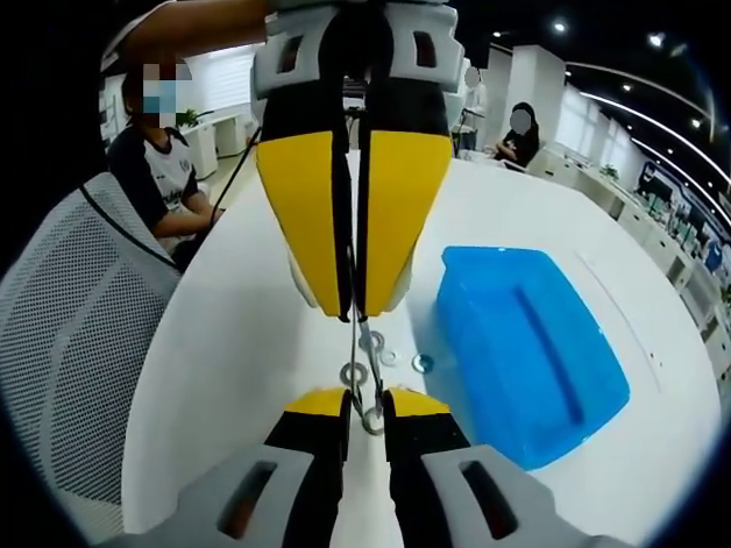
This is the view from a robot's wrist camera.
<question>What's the spatial distance between the spot at (488, 155) and the spot at (179, 140)?
(A) 226.8 cm (B) 480.3 cm</question>
<answer>(A)</answer>
<question>Need depth of the spot at (371, 307) from the camera.
(A) 62.0 cm (B) 13.1 cm (C) 6.0 cm (D) 28.5 cm</question>
<answer>(C)</answer>
<question>The spot at (526, 171) and the spot at (455, 162): distance?
(A) 168.4 cm (B) 358.2 cm</question>
<answer>(A)</answer>
<question>From this vantage point, how far off is the spot at (526, 171)?
(A) 640.8 cm (B) 85.8 cm (C) 167.7 cm (D) 327.8 cm</question>
<answer>(C)</answer>
<question>Find how much deeper the spot at (455, 162) is than the spot at (389, 351) in this image.
(A) 19.6 cm (B) 42.7 cm</question>
<answer>(B)</answer>
